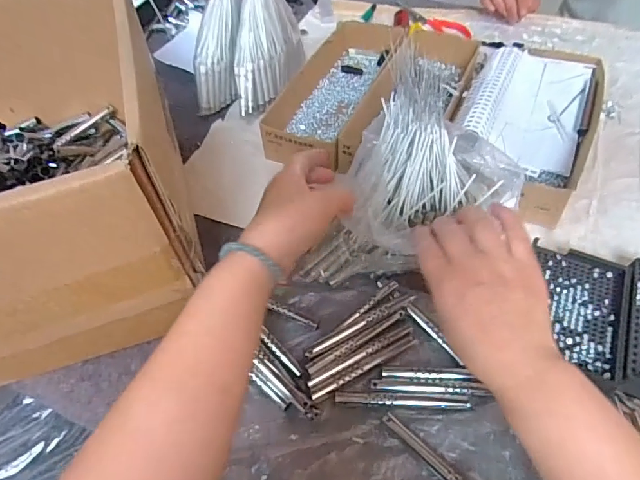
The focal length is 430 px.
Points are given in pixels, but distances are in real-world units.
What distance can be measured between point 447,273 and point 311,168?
0.499 feet

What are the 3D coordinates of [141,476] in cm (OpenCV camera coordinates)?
(-9.6, 12.7, 23.3)

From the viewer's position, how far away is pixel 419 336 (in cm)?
40.1

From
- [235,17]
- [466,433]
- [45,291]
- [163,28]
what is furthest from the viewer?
[163,28]

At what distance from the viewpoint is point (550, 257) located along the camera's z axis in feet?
1.44

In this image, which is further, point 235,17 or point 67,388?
point 235,17

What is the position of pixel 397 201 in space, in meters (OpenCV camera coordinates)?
(0.075, -0.038, 0.418)

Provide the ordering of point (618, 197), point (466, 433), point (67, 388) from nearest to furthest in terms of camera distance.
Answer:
point (466, 433) < point (67, 388) < point (618, 197)

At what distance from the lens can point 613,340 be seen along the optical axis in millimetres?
375

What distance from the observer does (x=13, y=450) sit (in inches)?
20.28

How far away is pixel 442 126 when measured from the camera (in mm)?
420

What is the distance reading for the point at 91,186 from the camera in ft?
0.83

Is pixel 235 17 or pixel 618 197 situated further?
pixel 235 17

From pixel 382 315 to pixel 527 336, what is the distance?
146mm

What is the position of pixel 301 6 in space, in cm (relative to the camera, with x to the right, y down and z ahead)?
(-3.7, -46.8, 86.9)

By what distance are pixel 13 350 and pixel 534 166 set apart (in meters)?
0.56

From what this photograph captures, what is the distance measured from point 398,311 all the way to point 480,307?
13.0 cm

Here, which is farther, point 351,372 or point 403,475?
point 351,372

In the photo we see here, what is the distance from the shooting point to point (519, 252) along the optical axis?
0.991 ft

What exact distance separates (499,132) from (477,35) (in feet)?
1.09

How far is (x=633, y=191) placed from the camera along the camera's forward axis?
51.1 centimetres

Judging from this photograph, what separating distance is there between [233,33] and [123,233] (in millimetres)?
425

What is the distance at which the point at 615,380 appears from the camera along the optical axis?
13.57 inches
